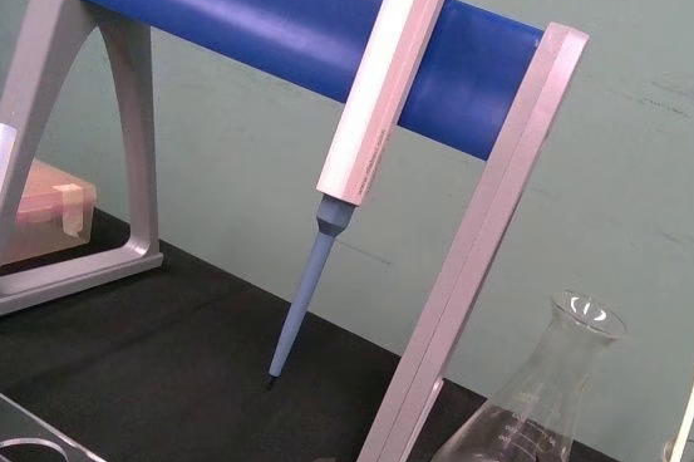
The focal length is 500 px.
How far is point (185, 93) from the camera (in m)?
0.735
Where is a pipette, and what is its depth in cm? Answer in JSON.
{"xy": [378, 104], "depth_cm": 22.6}
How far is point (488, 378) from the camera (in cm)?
70.9
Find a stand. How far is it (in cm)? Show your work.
Pixel: (477, 242)
Edge pixels: (442, 267), (482, 285)
Apparent span = √((482 − 442)² + (285 − 267)²) = 44 px
Physical span ≈ 2.2 cm
Distance from the camera = focal length × physical span / apparent span = 500 × 2.2 / 44 = 25.0 cm
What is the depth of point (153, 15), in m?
0.273
